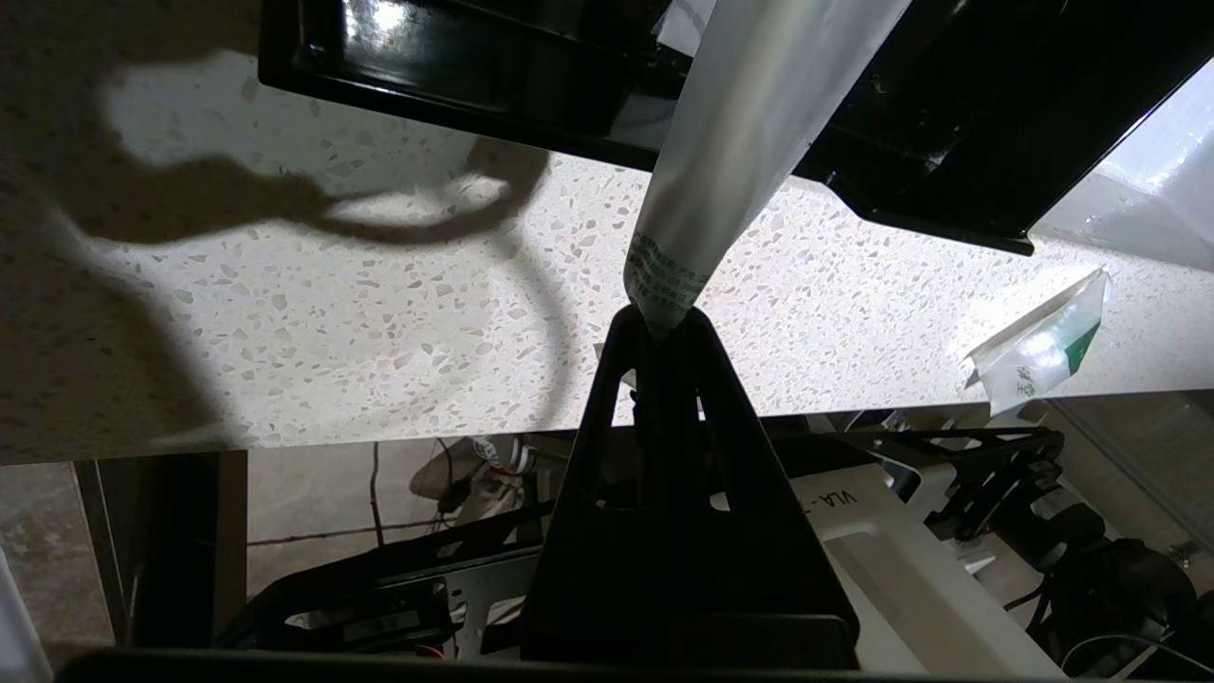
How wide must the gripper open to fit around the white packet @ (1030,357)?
4.4cm
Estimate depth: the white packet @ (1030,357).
34.8cm
